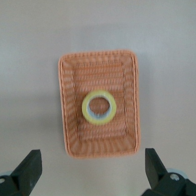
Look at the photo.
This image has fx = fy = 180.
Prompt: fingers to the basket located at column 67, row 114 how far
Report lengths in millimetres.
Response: Roughly 421 mm.

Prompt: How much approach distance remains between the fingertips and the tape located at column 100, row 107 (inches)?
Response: The tape located at column 100, row 107: 17.5 in.

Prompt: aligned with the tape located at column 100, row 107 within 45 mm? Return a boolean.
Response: false

